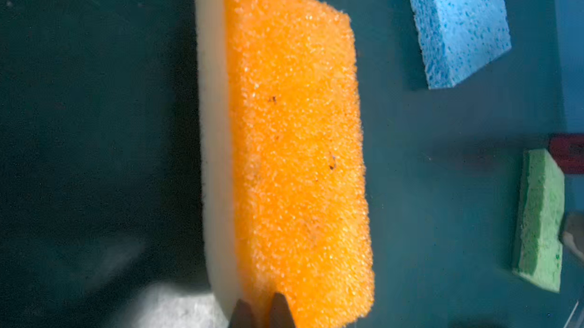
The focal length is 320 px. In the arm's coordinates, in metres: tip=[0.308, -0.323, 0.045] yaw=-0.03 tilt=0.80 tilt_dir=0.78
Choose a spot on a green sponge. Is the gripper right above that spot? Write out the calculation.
Green sponge: at (541, 205)
Where the gripper would land: (204, 279)
Gap right in the image ≈ 0.341 m
Gap up in the image ≈ 0.002 m
Image right, in the arm's axes = (cos(yaw), sin(yaw)) = (cos(-0.03), sin(-0.03)) = (1.000, -0.030)
Image up, in the arm's axes = (-sin(yaw), cos(yaw)) = (0.030, 1.000)
Move = gap right × image right + gap up × image up = 0.341 × (1.000, -0.030) + 0.002 × (0.030, 1.000) = (0.341, -0.008) m
Goal = tip + move = (0.308, -0.323) + (0.341, -0.008) = (0.649, -0.331) m
Distance to move = √(0.341² + (-0.008)²) = 0.341 m
Lined up (within 0.02 m)? 0.341 ≥ 0.02, so no
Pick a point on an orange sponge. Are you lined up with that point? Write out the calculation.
Orange sponge: at (286, 226)
Where the gripper would land: (204, 279)
Gap right in the image ≈ 0.005 m
Gap up in the image ≈ 0.025 m
Image right, in the arm's axes = (cos(yaw), sin(yaw)) = (cos(-0.03), sin(-0.03)) = (1.000, -0.030)
Image up, in the arm's axes = (-sin(yaw), cos(yaw)) = (0.030, 1.000)
Move = gap right × image right + gap up × image up = 0.005 × (1.000, -0.030) + 0.025 × (0.030, 1.000) = (0.006, 0.025) m
Goal = tip + move = (0.308, -0.323) + (0.006, 0.025) = (0.314, -0.298) m
Distance to move = √(0.006² + 0.025²) = 0.026 m
Lined up (within 0.02 m)? 0.026 ≥ 0.02, so no
